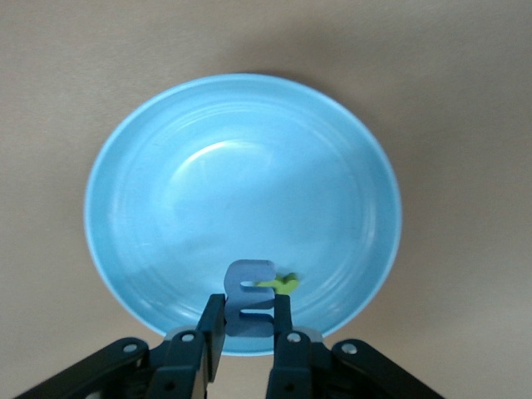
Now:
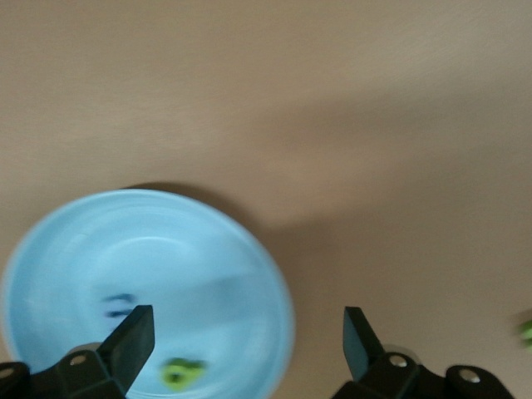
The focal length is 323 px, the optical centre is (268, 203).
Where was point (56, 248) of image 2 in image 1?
[131, 165]
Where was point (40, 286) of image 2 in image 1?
[120, 210]
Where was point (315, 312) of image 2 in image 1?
[413, 204]
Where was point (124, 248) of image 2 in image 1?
[203, 158]
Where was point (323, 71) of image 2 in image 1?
out of view
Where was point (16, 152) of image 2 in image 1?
[63, 58]
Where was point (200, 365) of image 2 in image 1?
[295, 274]
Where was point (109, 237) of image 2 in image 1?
[185, 146]
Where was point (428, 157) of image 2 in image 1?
out of view
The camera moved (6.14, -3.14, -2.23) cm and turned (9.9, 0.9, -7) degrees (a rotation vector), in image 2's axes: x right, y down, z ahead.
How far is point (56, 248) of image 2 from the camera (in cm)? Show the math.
In image 1: (131, 165)
Lens distortion: small
With the camera's turn undone = (131, 165) rotated by (-9.9, -0.9, 7) degrees = (129, 204)
Shift in x = 129 - 56 = 73 px
Pixels from centre = 129 - 268 = -139 px
Depth = (focal length · move right - pixels from centre · move ahead) / shift = (323 · 6.14 - (-139) · (-2.23)) / 73 = (1983.22 - 309.97) / 73 = 1673.25 / 73 = 22.9 cm
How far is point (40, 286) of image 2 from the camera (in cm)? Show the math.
In image 1: (120, 210)
Lens distortion: small
With the camera's turn undone = (120, 210) rotated by (-9.9, -0.9, 7) degrees = (108, 248)
Shift in x = 108 - 40 = 68 px
Pixels from centre = 108 - 268 = -160 px
Depth = (focal length · move right - pixels from centre · move ahead) / shift = (323 · 6.14 - (-160) · (-2.23)) / 68 = (1983.22 - 356.8) / 68 = 1626.42 / 68 = 23.9 cm
